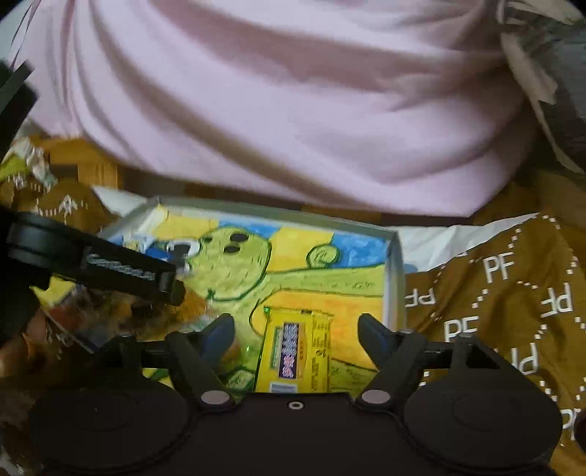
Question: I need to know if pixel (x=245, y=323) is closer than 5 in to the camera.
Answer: no

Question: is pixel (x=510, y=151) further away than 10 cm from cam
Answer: yes

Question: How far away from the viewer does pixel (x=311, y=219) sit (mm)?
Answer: 339 mm

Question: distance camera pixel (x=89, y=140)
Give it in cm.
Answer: 36.0 cm

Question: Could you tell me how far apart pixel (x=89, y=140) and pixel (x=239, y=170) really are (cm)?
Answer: 31.3 cm

